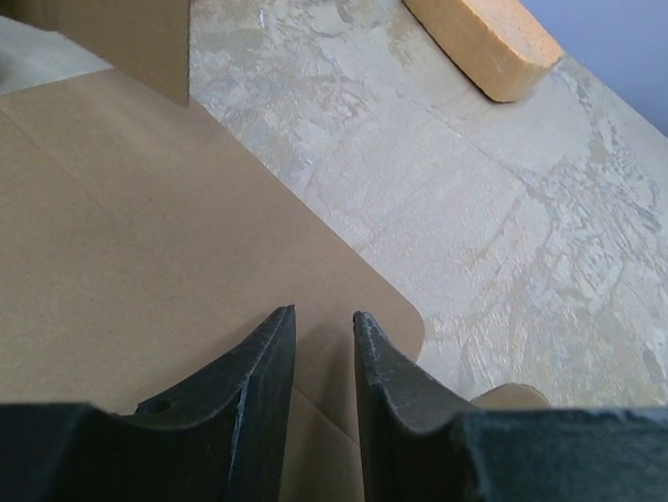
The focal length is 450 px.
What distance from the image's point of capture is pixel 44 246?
137mm

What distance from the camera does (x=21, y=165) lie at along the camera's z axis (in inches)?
5.77

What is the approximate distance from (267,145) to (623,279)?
217 mm

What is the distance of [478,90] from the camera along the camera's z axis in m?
0.295

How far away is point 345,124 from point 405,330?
0.108 metres

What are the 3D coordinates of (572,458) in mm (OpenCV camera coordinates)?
(17, 15, 31)

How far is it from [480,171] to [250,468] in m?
0.212

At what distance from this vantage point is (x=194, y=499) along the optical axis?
0.057 m

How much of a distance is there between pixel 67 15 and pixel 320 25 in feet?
0.486

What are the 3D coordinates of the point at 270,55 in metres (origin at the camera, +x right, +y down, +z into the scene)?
(-0.032, -0.100, 0.226)

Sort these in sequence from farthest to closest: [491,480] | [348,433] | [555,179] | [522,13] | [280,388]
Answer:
[522,13]
[555,179]
[348,433]
[280,388]
[491,480]

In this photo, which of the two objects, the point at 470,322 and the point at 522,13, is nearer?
the point at 470,322

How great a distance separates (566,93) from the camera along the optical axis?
35.2 centimetres

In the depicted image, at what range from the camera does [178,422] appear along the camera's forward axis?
63mm

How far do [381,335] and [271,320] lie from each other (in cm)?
3.5

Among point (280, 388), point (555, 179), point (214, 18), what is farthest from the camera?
point (555, 179)

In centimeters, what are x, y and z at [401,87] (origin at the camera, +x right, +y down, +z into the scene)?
(4.0, -9.7, 25.9)

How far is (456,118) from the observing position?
26.6 centimetres

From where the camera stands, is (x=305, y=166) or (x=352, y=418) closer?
(x=352, y=418)

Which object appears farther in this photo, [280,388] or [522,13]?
[522,13]

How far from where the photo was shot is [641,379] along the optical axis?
216 millimetres

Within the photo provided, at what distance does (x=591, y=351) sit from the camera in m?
0.212

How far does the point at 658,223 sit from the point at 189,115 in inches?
12.52
